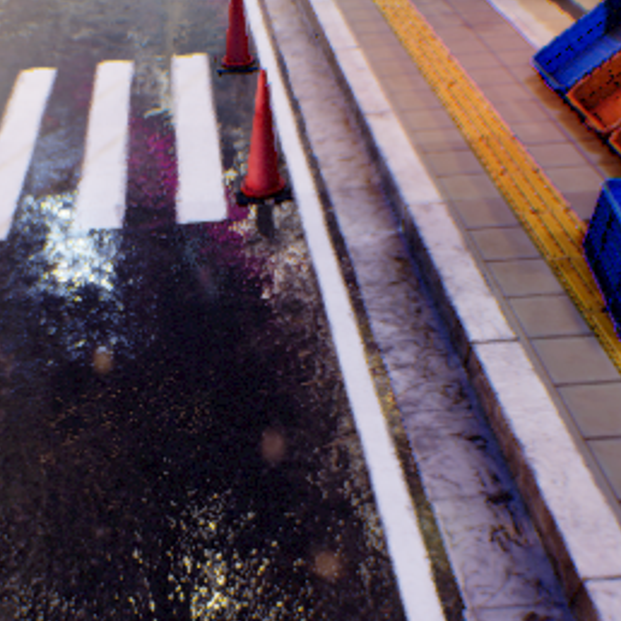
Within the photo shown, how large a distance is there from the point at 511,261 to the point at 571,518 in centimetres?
182

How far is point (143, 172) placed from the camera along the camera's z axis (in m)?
5.90

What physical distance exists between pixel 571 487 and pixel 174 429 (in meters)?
1.77

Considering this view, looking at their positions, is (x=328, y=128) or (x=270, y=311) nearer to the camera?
(x=270, y=311)

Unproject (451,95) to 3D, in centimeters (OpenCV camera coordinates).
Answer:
(101, -162, 648)

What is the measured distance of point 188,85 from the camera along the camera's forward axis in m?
7.26

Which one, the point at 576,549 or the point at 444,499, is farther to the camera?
the point at 444,499

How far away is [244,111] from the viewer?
6788 mm

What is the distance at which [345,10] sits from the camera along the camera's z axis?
26.9 feet

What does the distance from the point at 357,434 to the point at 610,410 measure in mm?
1103

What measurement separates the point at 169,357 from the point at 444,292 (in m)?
1.53

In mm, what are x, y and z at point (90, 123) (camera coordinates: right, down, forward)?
(-1923, -1579, 6589)

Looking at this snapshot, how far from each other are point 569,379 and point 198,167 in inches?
129

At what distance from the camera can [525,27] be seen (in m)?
7.74

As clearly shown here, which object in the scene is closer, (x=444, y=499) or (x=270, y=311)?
(x=444, y=499)

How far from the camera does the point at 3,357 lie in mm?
4101

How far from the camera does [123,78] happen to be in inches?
292

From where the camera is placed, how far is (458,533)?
332 cm

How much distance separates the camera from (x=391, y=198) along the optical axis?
547 cm

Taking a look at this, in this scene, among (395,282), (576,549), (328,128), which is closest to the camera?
(576,549)

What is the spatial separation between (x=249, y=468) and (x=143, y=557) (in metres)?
0.68

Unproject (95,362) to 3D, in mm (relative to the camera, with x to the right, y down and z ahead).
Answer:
(-1201, 291, 4107)

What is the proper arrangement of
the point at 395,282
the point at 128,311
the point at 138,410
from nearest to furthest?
the point at 138,410
the point at 128,311
the point at 395,282
